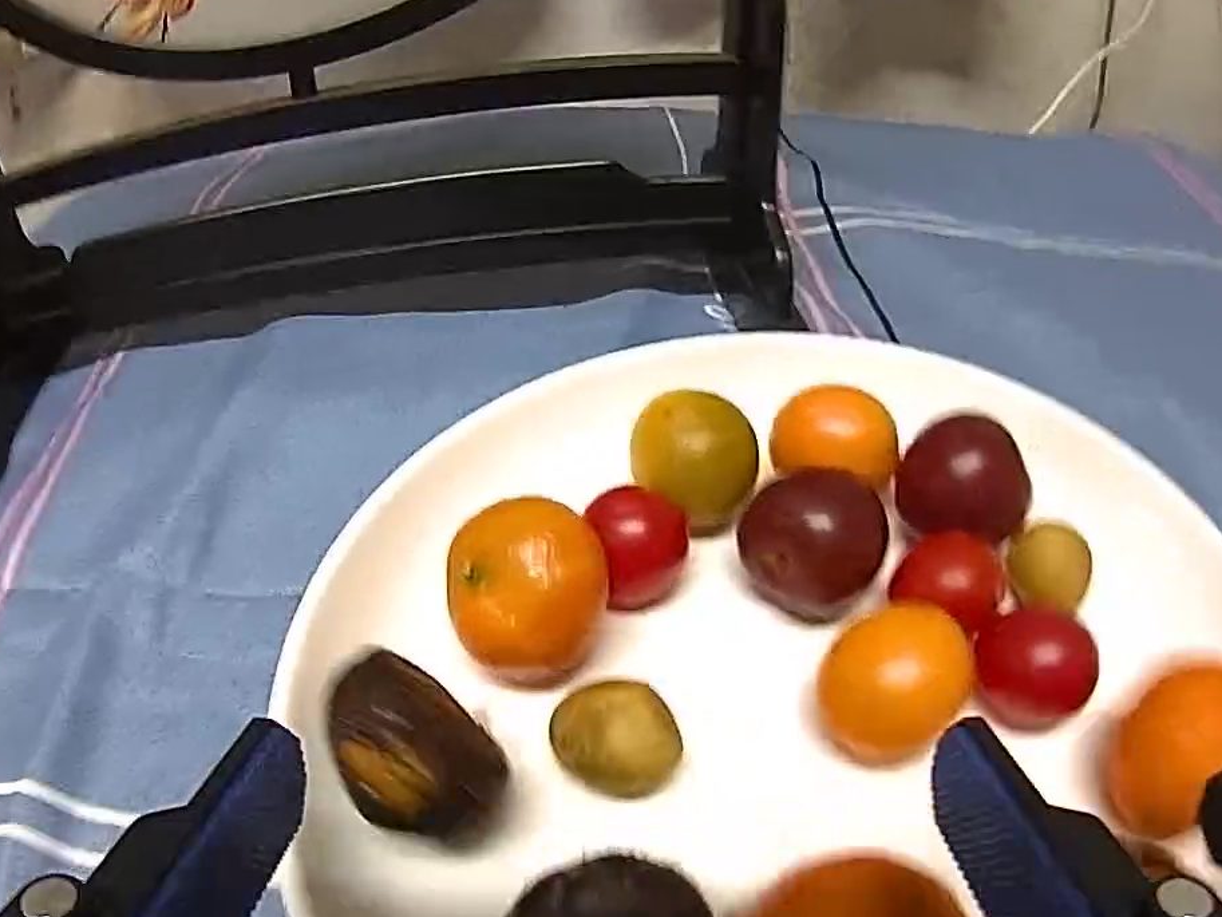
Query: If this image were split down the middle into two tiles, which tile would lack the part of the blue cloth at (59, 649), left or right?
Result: Right
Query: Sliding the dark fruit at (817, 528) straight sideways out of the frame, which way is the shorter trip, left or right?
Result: Right
